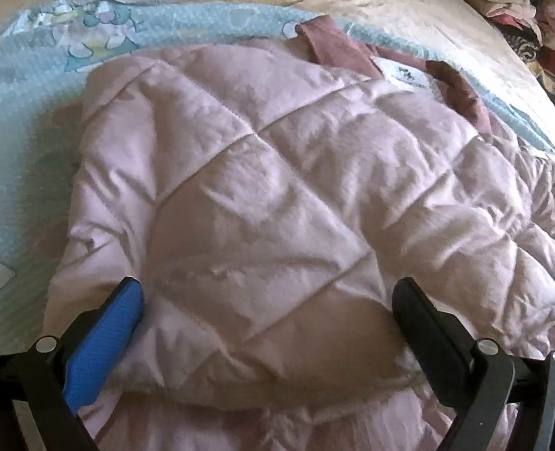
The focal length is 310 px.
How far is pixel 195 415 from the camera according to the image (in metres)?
0.102

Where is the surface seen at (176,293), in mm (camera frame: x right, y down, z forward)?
(-34, 23, 97)

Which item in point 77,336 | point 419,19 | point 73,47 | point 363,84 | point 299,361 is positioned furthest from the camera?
point 419,19

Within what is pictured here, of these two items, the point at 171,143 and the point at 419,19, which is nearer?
the point at 171,143

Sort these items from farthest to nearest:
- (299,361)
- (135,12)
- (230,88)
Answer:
(135,12), (230,88), (299,361)

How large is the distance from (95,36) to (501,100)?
22.86 inches

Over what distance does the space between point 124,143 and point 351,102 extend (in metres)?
0.115

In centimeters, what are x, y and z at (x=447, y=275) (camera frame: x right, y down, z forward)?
(7.0, 2.2, 11.1)

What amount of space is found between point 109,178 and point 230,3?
275 millimetres

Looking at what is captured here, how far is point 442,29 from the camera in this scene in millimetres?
546

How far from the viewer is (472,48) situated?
54.7cm

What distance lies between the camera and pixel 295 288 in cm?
9.9

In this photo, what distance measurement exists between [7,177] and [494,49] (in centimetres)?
112.5

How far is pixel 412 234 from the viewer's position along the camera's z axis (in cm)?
12.0

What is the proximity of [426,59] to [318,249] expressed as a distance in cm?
37.5

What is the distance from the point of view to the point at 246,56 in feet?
0.488

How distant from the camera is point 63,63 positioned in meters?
0.202

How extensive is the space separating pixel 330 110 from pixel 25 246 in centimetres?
19.0

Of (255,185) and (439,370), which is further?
(255,185)

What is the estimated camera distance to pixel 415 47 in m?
0.336

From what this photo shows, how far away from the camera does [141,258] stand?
0.343 feet

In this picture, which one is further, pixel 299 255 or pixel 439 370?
pixel 299 255

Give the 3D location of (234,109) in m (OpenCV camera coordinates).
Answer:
(-0.019, -0.052, 0.130)
